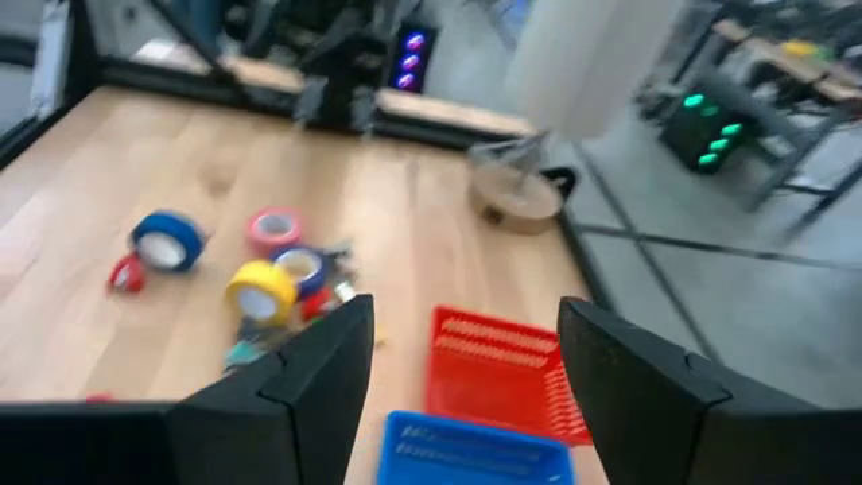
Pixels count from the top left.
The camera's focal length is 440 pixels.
TCP advance needed to reach the blue basket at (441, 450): 18.6 centimeters.
end effector lateral offset to the blue tape roll at (166, 236): 25.9 centimeters left.
forward gripper travel left to the blue tape roll at (166, 236): 29.0 centimeters.
